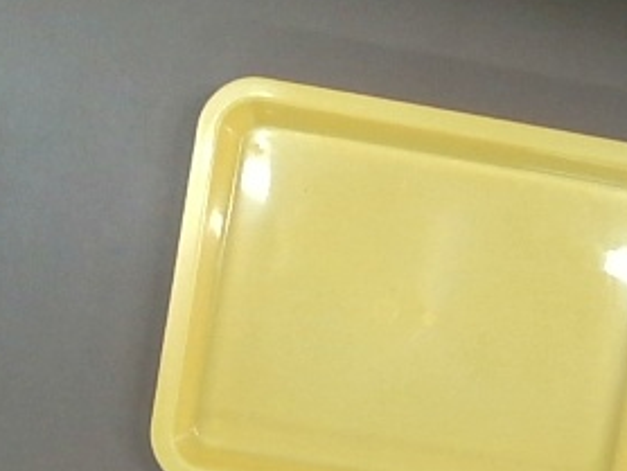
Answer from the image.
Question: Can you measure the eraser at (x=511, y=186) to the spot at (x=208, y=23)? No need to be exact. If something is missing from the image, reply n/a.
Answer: n/a

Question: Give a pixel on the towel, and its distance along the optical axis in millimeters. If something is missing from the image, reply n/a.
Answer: n/a

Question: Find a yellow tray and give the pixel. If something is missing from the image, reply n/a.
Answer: (x=235, y=167)

